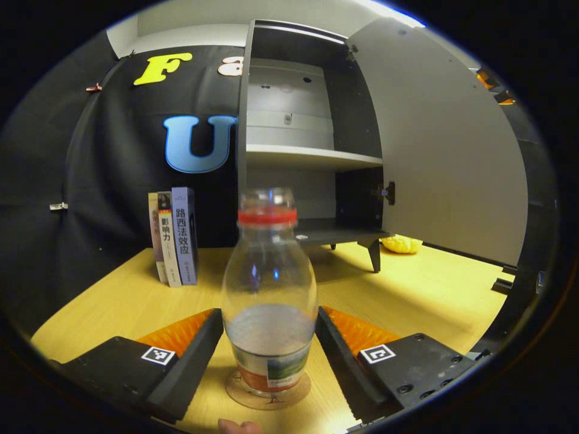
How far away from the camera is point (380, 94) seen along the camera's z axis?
15.26 inches

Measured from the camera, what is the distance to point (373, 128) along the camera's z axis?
47.1 cm

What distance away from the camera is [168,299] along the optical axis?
12.59 inches

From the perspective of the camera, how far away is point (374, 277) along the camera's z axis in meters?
0.477

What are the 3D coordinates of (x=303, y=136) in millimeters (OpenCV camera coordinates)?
(58, -343, 669)

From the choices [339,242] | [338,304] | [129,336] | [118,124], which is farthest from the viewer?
[118,124]

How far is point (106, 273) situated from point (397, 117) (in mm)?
1291

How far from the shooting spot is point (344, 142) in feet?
2.070

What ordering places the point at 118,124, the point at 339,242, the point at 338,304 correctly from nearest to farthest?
the point at 338,304, the point at 339,242, the point at 118,124

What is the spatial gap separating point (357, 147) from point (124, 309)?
78.6 centimetres

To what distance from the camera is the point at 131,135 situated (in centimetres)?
55.0

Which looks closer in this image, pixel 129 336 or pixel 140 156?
pixel 129 336

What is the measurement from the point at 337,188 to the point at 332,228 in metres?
0.219

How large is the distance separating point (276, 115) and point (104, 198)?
2.688ft

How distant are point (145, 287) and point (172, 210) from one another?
23.5 cm

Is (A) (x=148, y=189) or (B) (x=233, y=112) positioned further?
(B) (x=233, y=112)

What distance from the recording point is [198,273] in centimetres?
46.9

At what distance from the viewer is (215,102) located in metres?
0.687

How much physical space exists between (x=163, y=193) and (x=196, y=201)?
375 mm

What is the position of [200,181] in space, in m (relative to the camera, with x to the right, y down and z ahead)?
(-0.352, -0.163, 0.700)

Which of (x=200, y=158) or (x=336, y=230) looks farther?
(x=200, y=158)

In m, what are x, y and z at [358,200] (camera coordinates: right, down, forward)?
(0.213, -0.057, 0.564)

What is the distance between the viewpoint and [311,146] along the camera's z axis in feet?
2.246
